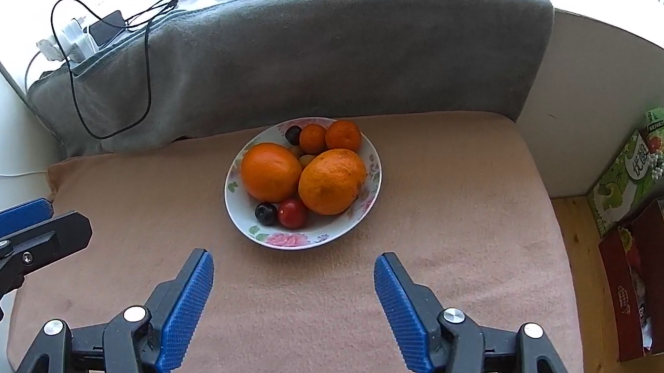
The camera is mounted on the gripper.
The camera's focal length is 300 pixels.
Input: Considering the location of the orange at pixel (333, 178), what displacement along the camera's left/right, up/down and forward/back would the flowered ceramic plate at pixel (320, 231) need to reach it?
Output: Right by 0.4 inches; up by 2.1 inches; back by 1.1 inches.
Input: Picture-wise, does getting the flowered ceramic plate at pixel (320, 231) to the tangerine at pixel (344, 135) require moving it down or up?
Output: Up.
Input: Is the measured width of the orange at pixel (333, 178) below 5 inches?
Output: Yes.
